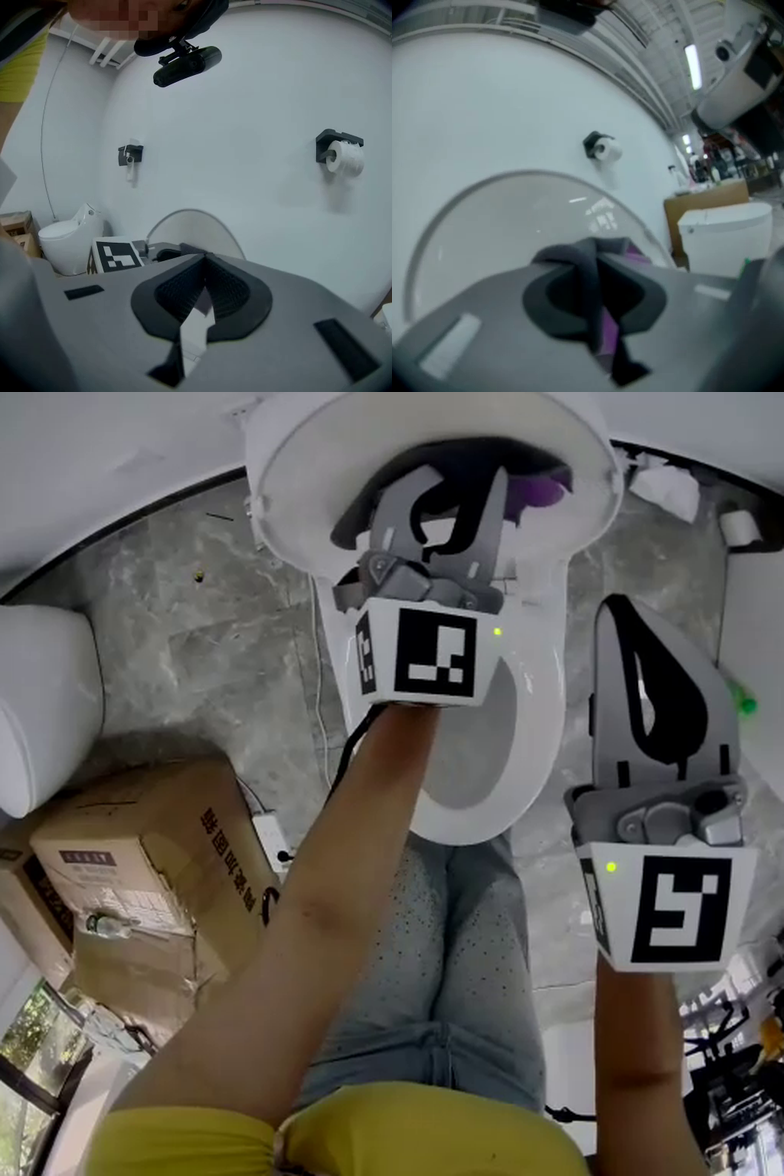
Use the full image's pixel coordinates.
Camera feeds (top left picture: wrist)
Input: Depth estimate for the point at x=268, y=115, please. I need it in mm.
Output: about 358 mm
Input: How much distance separates the camera from the point at x=190, y=184 (mm)?
Output: about 559 mm
Input: I'd like the distance from the camera to the point at x=307, y=211. I need it in mm.
Output: about 318 mm
